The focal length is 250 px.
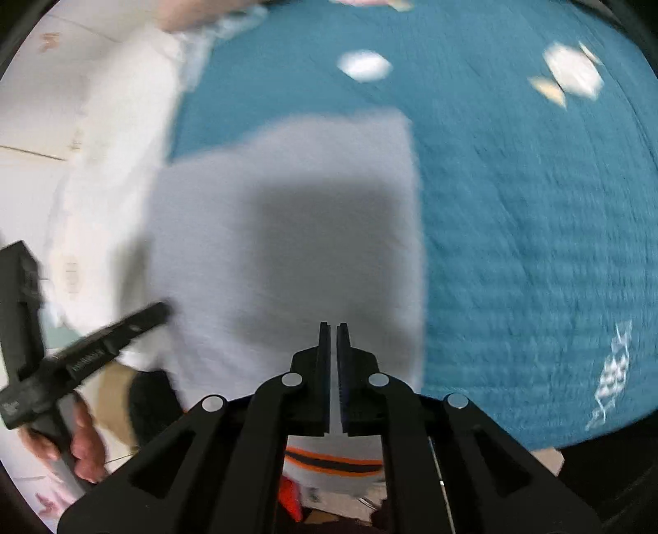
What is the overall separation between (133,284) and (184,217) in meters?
0.128

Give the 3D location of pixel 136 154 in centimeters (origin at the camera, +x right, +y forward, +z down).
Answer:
(-27.2, 25.7, -16.4)

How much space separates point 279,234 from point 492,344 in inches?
6.88

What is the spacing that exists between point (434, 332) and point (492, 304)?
43 mm

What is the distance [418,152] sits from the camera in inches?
6.17

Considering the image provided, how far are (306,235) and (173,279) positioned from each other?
6.96 inches

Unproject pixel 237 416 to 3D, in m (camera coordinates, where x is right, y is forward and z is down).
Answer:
(-0.029, 0.069, 0.047)

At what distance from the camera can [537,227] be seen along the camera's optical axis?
12.5 cm

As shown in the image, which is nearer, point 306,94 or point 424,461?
point 424,461

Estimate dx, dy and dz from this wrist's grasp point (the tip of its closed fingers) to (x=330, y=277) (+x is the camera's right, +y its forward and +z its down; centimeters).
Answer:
(0.1, 4.8, -3.2)

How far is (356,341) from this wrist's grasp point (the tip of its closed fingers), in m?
0.048

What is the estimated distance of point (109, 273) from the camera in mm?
257

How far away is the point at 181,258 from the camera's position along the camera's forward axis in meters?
0.247

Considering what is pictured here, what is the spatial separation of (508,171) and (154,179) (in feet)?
1.248

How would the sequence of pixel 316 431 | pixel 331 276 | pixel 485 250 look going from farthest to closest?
pixel 331 276 → pixel 485 250 → pixel 316 431

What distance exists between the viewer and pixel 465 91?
140 mm

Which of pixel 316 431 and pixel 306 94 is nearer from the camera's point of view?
pixel 316 431

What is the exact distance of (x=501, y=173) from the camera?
0.443 feet

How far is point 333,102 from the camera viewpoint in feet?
0.601

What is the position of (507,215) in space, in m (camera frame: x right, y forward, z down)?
(0.118, 0.135, -0.036)

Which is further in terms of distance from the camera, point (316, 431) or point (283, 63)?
point (283, 63)

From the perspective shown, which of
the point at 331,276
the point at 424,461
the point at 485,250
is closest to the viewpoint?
the point at 424,461

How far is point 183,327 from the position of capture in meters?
0.244

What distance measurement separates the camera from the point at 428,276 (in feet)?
0.516

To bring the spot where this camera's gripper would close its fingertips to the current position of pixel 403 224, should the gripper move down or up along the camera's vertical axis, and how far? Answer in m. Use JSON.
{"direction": "up", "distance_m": 0.066}

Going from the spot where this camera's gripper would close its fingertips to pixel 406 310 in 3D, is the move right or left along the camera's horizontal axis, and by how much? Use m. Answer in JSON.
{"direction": "right", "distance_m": 0.049}

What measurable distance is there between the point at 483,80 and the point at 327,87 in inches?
5.41
